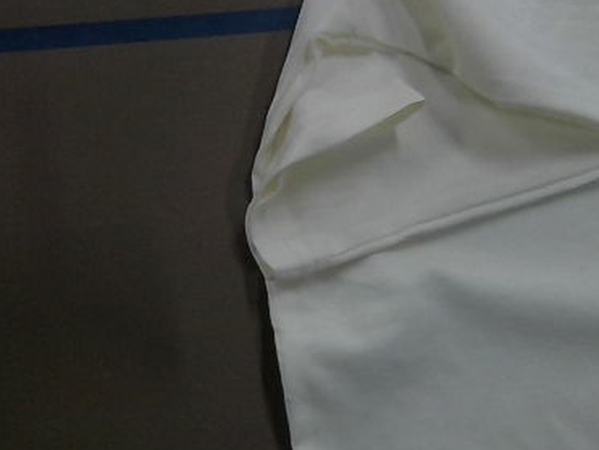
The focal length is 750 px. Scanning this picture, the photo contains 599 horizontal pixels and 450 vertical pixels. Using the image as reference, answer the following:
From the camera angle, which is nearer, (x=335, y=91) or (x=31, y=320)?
(x=31, y=320)

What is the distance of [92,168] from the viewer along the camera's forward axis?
28.9 centimetres

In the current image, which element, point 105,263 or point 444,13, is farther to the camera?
point 444,13

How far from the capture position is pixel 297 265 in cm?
28.5

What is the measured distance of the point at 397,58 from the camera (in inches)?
12.04

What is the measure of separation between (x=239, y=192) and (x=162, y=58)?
0.208ft

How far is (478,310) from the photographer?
292 mm

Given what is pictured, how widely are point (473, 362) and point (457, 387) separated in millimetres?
11

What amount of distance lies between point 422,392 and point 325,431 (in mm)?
39

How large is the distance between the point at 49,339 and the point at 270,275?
0.09 m

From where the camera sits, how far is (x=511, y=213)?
0.30 metres

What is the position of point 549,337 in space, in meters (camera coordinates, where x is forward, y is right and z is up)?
(0.292, 0.094, -0.042)

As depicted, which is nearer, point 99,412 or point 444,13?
point 99,412

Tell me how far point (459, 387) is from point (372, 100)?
11.5 centimetres

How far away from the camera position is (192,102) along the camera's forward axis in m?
0.30

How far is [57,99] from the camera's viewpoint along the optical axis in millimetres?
292

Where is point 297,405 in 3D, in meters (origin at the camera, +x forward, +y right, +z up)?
(0.281, -0.001, -0.067)

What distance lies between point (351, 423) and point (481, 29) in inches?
6.47

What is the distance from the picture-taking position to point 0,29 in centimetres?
29.4

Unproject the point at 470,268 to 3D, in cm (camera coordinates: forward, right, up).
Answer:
(29.4, 6.5, -1.7)

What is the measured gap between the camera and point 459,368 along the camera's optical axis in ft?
0.95
